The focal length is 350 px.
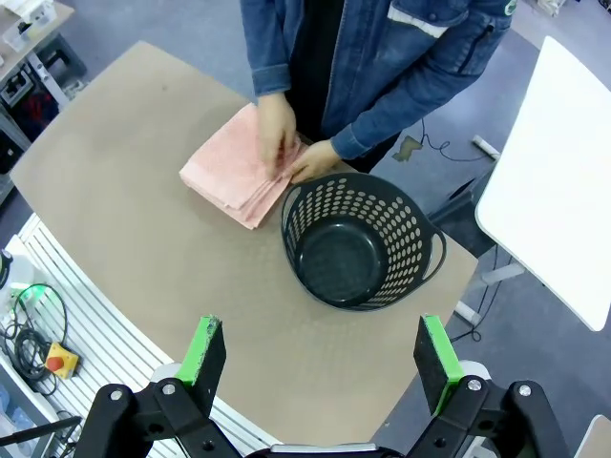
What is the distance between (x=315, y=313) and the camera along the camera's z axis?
71.7 cm

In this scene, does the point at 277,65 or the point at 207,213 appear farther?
the point at 207,213

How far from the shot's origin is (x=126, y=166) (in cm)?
77.8

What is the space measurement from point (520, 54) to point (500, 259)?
1.971 metres

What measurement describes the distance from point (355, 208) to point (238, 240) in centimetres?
26.3

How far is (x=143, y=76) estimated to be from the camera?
0.863 m

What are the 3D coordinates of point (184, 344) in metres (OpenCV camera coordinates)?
(-0.258, 0.231, 0.675)

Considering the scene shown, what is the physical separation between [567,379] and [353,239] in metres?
1.897

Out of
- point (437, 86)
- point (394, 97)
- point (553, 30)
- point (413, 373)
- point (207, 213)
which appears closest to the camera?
point (437, 86)

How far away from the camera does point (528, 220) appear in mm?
829

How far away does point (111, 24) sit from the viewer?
81.49 inches

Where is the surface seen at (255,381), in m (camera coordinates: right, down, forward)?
(-0.106, 0.301, 0.666)

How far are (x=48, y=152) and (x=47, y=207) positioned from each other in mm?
180

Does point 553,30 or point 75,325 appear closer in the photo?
point 75,325

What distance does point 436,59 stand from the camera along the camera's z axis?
1.635 feet

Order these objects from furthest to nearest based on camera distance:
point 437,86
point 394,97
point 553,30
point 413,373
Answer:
point 553,30 > point 413,373 > point 394,97 > point 437,86

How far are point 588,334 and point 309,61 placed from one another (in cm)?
230.0

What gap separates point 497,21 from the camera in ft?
1.269

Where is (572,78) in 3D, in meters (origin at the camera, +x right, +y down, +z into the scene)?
(1.145, -0.677, 1.057)

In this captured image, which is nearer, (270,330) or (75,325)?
(270,330)

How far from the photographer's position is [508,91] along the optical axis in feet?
7.080

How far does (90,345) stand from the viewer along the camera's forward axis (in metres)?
0.781

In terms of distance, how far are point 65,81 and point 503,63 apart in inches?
130.70
